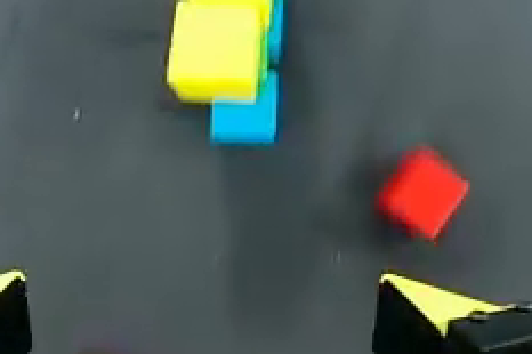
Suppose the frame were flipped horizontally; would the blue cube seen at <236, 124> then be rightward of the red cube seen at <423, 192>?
yes
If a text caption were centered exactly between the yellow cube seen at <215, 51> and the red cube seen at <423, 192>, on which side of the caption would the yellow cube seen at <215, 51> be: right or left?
left
